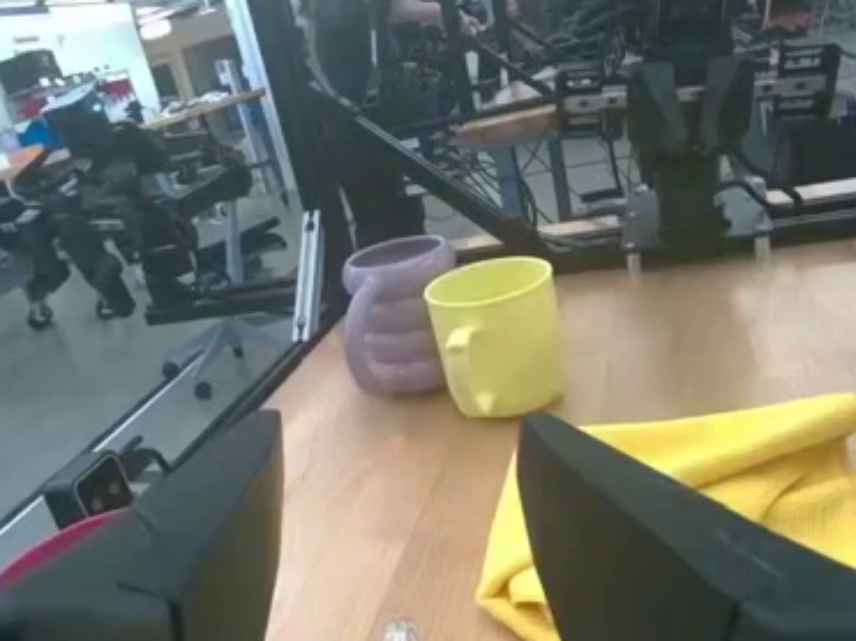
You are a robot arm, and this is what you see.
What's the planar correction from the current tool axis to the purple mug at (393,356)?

2.7cm right, then 15.3cm down

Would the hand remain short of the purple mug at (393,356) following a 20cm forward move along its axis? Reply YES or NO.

YES

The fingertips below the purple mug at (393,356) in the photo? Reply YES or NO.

YES

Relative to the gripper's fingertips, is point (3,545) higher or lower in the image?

lower

